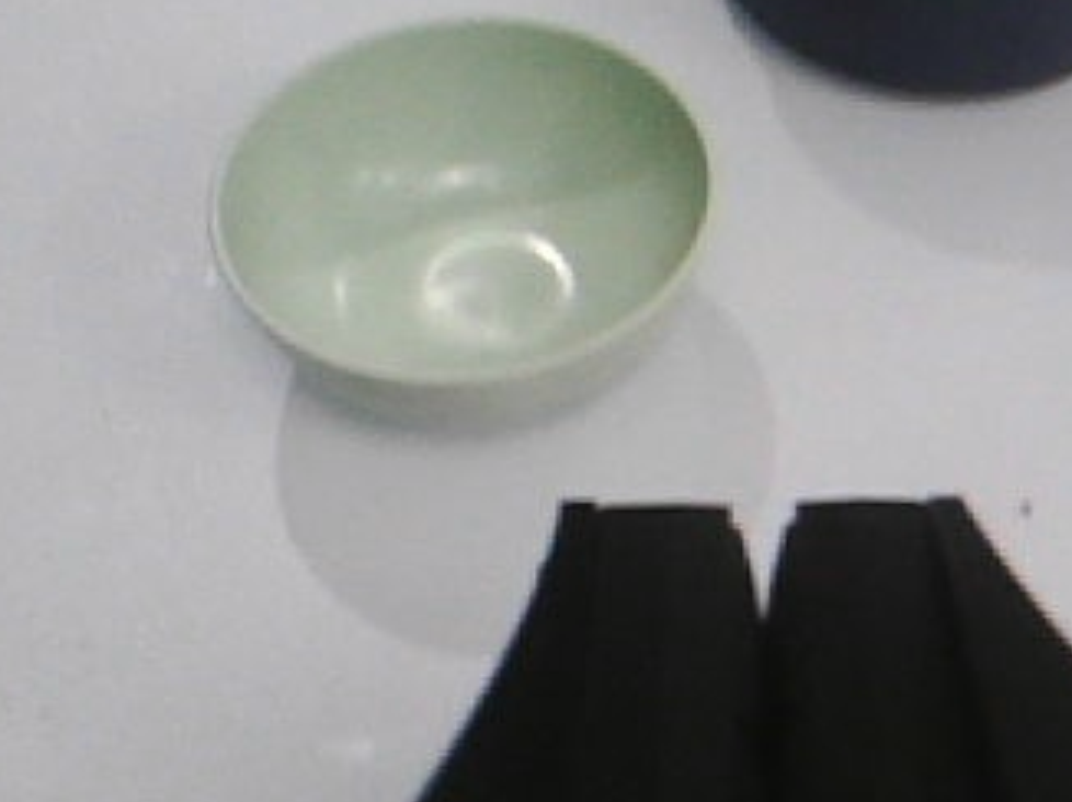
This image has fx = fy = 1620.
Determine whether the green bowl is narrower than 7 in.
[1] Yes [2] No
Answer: 1
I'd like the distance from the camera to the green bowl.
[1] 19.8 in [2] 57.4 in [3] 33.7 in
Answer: 1
